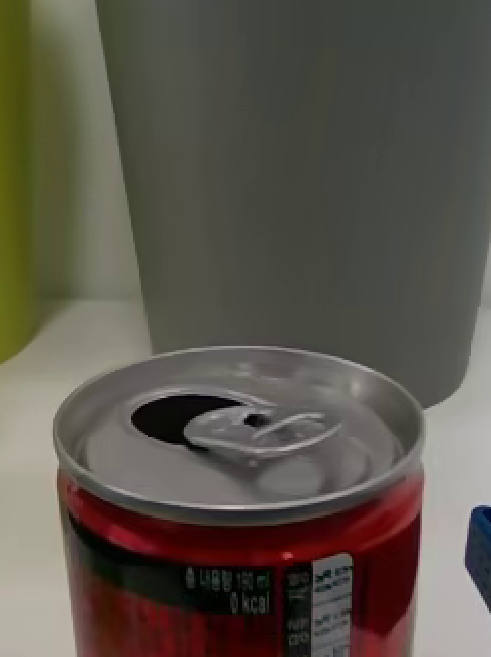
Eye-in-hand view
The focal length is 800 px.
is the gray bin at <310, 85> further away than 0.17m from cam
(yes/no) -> Yes.
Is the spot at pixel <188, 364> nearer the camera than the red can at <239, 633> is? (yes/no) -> No.
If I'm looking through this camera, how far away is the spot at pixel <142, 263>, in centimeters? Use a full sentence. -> Measured from the camera, the spot at pixel <142, 263> is 37.0cm away.
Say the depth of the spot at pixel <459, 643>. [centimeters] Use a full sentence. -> The spot at pixel <459, 643> is at a depth of 22.1cm.
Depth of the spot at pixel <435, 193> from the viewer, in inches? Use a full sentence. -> Measured from the camera, the spot at pixel <435, 193> is 12.5in away.
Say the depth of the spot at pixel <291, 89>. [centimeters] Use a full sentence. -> The spot at pixel <291, 89> appears at a camera distance of 28.8cm.
